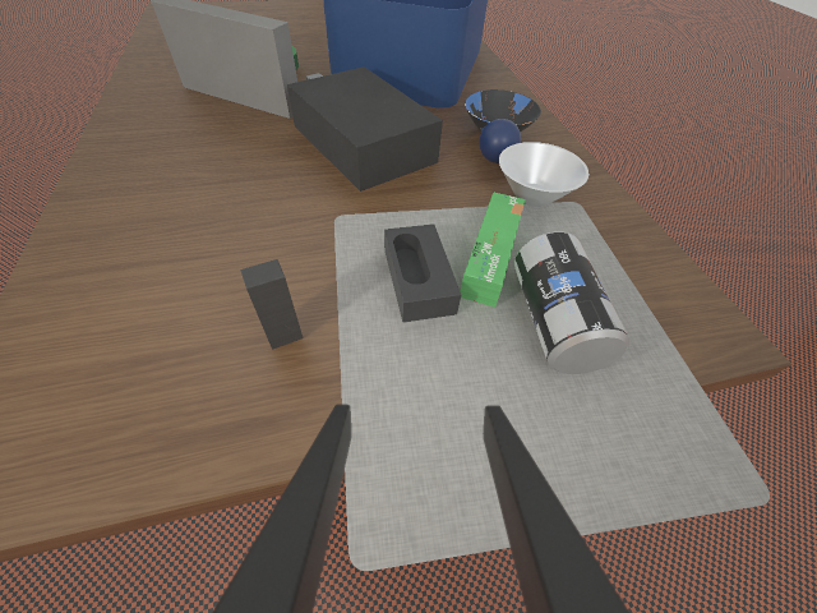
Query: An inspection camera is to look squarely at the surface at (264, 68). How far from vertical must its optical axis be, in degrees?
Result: 90
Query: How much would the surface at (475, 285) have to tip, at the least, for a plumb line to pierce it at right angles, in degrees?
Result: 89
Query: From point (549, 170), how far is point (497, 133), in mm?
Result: 85
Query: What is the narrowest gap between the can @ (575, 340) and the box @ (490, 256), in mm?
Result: 5
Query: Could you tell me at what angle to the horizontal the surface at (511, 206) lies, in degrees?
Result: 0
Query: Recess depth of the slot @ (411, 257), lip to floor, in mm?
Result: 22
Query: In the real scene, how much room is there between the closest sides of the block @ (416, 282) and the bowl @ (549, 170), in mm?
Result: 116
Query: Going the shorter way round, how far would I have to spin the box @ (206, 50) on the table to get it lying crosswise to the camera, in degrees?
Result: 25
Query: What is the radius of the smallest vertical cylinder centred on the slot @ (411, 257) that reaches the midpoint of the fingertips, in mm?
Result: 234
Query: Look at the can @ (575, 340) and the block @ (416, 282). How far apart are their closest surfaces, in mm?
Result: 62
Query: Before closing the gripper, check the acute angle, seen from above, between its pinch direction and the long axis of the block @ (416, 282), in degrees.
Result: 77
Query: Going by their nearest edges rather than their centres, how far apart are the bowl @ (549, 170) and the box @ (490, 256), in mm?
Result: 14
